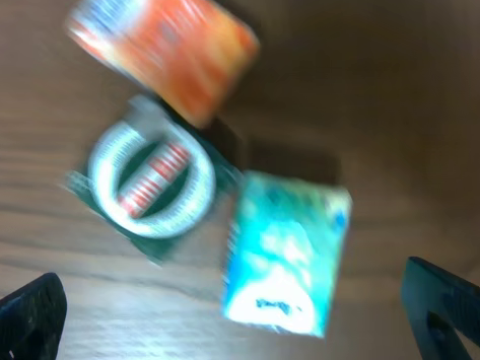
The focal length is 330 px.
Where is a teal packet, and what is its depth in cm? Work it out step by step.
Pixel: (283, 254)
Edge pixels: (270, 328), (299, 180)
Size in the image = √((299 − 270)² + (328 − 180)²) = 151 px
Physical size ≈ 7.6 cm
Depth = focal length × physical size / size in the image = 330 × 7.6 / 151 = 16.6 cm
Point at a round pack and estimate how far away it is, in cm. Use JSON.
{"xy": [151, 180], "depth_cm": 15.9}
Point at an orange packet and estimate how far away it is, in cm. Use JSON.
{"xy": [168, 51], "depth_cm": 13.5}
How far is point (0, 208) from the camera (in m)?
0.180
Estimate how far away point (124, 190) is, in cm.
15.9
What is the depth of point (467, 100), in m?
0.193
